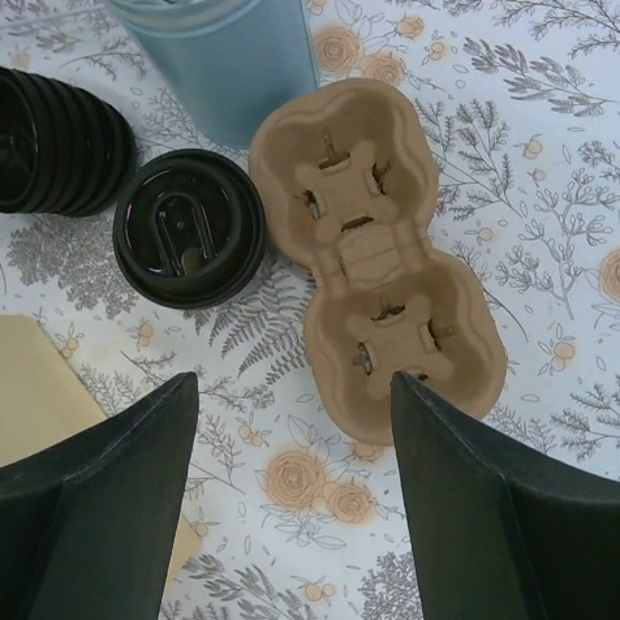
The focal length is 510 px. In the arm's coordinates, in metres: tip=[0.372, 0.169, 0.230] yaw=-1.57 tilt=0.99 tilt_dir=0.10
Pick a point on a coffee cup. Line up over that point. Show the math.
Coffee cup: pixel (189, 228)
Going straight down, the gripper lands at: (333, 380)
Error right in the picture ~ -0.074 m
Error up in the picture ~ 0.080 m
Picture right, in the arm's axes = (cos(yaw), sin(yaw)) = (cos(-1.57), sin(-1.57)) = (0.001, -1.000)
Picture up, in the arm's axes = (-sin(yaw), cos(yaw)) = (1.000, 0.001)
Move = error right * picture right + error up * picture up = -0.074 * (0.001, -1.000) + 0.080 * (1.000, 0.001) = (0.080, 0.074) m
New position = tip + move = (0.372, 0.169) + (0.080, 0.074) = (0.452, 0.243) m
Length of the move = sqrt(0.080**2 + 0.074**2) = 0.109 m
Already lined up (within 0.02 m)? 0.109 >= 0.02, so no
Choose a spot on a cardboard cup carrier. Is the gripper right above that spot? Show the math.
Cardboard cup carrier: pixel (369, 280)
Going straight down, the gripper lands at: (333, 380)
Error right in the picture ~ 0.021 m
Error up in the picture ~ 0.057 m
Picture right, in the arm's axes = (cos(yaw), sin(yaw)) = (cos(-1.57), sin(-1.57)) = (0.001, -1.000)
Picture up, in the arm's axes = (-sin(yaw), cos(yaw)) = (1.000, 0.001)
Move = error right * picture right + error up * picture up = 0.021 * (0.001, -1.000) + 0.057 * (1.000, 0.001) = (0.057, -0.021) m
New position = tip + move = (0.372, 0.169) + (0.057, -0.021) = (0.429, 0.148) m
Length of the move = sqrt(0.057**2 + (-0.021)**2) = 0.061 m
Lined up (within 0.02 m)? 0.061 >= 0.02, so no
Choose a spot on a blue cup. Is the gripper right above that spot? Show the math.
Blue cup: pixel (225, 59)
Going straight down, the gripper lands at: (333, 380)
Error right in the picture ~ -0.053 m
Error up in the picture ~ 0.171 m
Picture right, in the arm's axes = (cos(yaw), sin(yaw)) = (cos(-1.57), sin(-1.57)) = (0.001, -1.000)
Picture up, in the arm's axes = (-sin(yaw), cos(yaw)) = (1.000, 0.001)
Move = error right * picture right + error up * picture up = -0.053 * (0.001, -1.000) + 0.171 * (1.000, 0.001) = (0.171, 0.053) m
New position = tip + move = (0.372, 0.169) + (0.171, 0.053) = (0.543, 0.222) m
Length of the move = sqrt(0.171**2 + 0.053**2) = 0.179 m
Lined up (within 0.02 m)? 0.179 >= 0.02, so no
